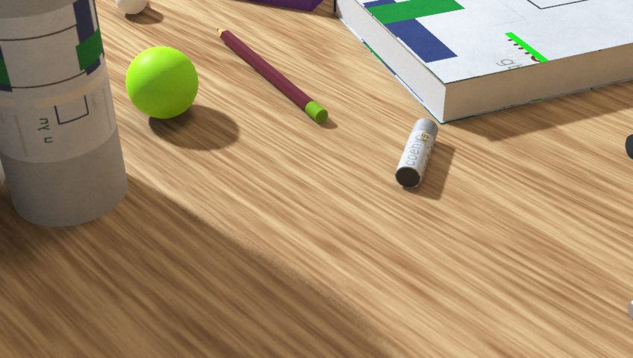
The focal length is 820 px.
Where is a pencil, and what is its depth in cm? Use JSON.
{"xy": [275, 77], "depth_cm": 52.3}
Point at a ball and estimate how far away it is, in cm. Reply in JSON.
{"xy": [162, 82], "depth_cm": 47.0}
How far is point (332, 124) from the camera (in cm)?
49.1
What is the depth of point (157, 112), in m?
0.480
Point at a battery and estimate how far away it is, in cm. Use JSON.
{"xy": [416, 153], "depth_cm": 44.1}
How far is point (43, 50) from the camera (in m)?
0.360
